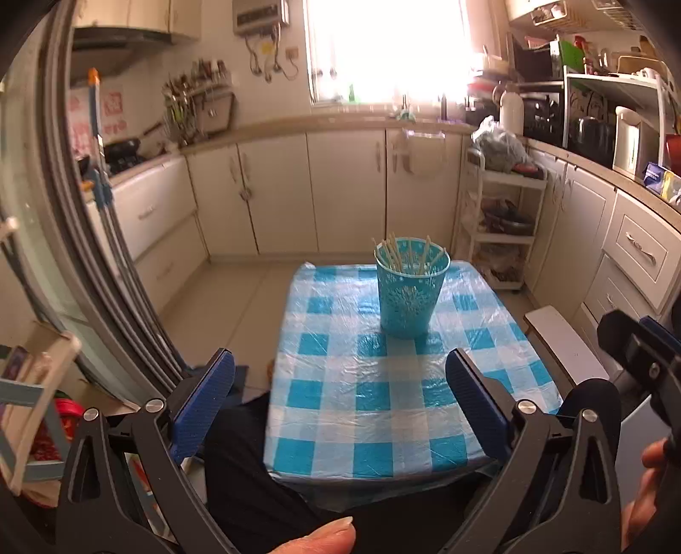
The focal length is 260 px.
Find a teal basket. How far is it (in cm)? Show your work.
Pixel: (407, 297)
Edges: (378, 290), (441, 285)
Size in the image = √((441 − 378)² + (290 − 285)²) = 63 px
Physical size ≈ 10.9 cm
Depth = focal length × physical size / size in the image = 260 × 10.9 / 63 = 45.0 cm
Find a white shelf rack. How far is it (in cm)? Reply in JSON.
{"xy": [469, 187], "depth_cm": 104.5}
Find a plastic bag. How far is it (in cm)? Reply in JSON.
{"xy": [502, 148], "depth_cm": 78.7}
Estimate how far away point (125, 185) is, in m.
0.78
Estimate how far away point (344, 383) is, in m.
0.41
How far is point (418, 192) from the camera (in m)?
1.19
